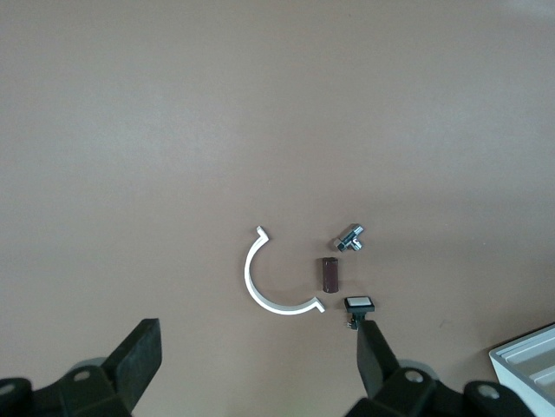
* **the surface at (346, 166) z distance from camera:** 61.5 centimetres.
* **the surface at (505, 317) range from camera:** 66.8 centimetres.
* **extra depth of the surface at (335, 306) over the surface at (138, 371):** 52.4 centimetres.
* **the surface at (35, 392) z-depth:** 10.5 centimetres.
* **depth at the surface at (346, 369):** 67.3 centimetres.
